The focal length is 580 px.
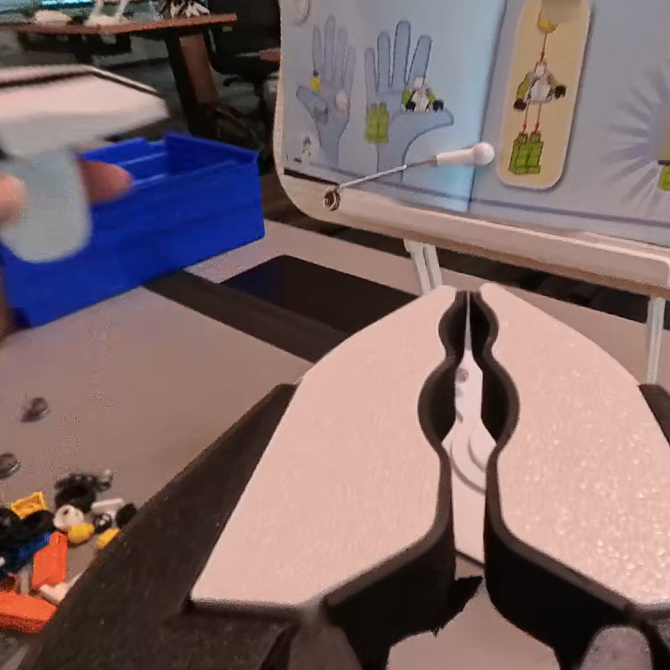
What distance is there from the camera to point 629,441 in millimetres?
77

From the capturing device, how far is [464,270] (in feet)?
7.093

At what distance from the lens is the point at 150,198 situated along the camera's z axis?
2.116 ft

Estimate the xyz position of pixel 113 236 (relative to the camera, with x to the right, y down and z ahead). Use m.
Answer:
(-0.207, -0.098, 0.642)

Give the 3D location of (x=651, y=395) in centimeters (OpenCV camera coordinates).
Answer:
(5.2, 1.0, 8.5)

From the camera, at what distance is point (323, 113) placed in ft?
1.036

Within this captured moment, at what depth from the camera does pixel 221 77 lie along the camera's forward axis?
16.199 feet

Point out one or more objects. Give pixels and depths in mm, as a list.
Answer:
- white stand [527, 237]: 240 mm
- blue bin [169, 208]: 664 mm
- open instruction booklet [527, 96]: 247 mm

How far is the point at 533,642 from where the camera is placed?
0.263 metres

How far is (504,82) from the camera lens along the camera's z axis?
255 mm

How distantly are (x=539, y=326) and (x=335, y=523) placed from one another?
0.055 meters

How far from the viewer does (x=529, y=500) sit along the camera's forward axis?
0.236ft
